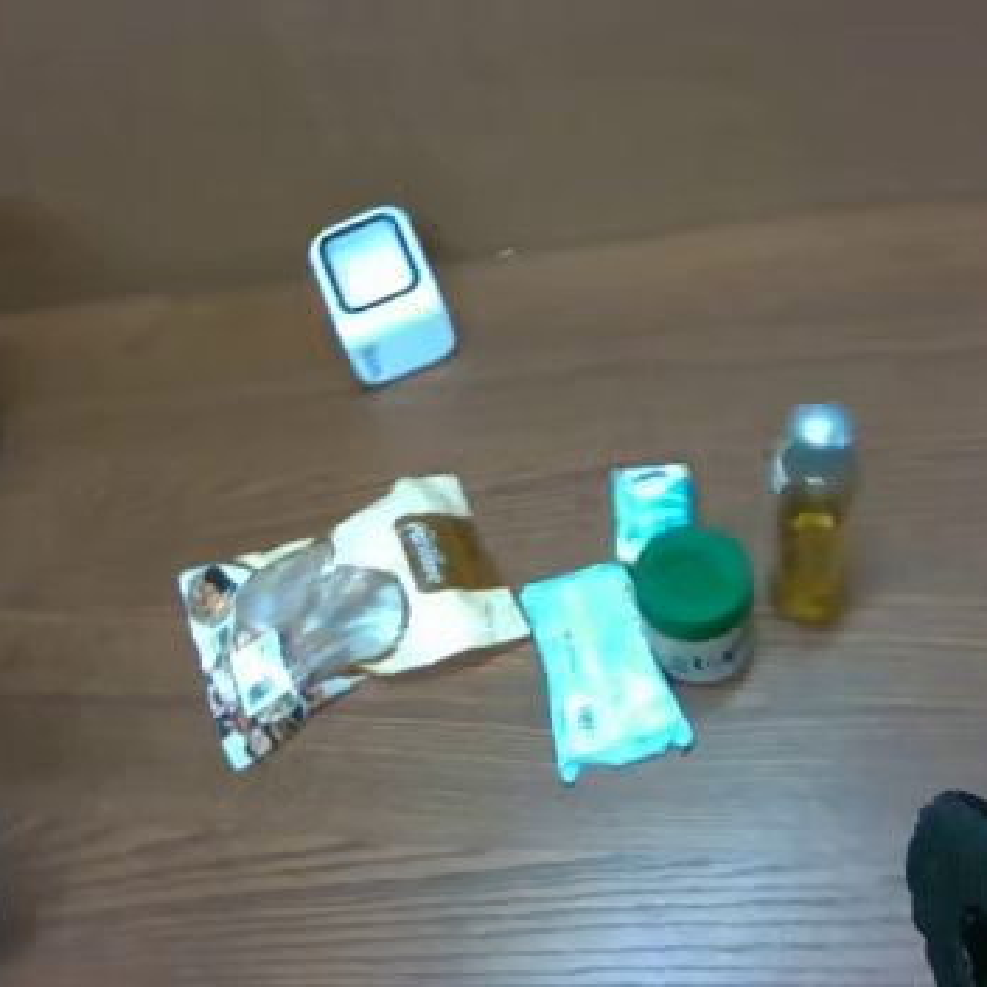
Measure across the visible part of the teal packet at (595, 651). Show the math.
Real size ≈ 12.2 cm
Edges: (571, 572), (628, 760)
Apparent size = √((628 - 571)² + (760 - 572)²) = 196 px
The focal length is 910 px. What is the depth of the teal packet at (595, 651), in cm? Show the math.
Depth = focal length · real size / apparent size = 910 · 12.2 / 196 = 56.6 cm
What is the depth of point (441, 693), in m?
0.600
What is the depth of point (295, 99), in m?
0.754
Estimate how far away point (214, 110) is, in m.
0.774
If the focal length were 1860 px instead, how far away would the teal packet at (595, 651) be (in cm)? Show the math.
Depth = focal length · real size / apparent size = 1860 · 12.2 / 196 = 115.8 cm
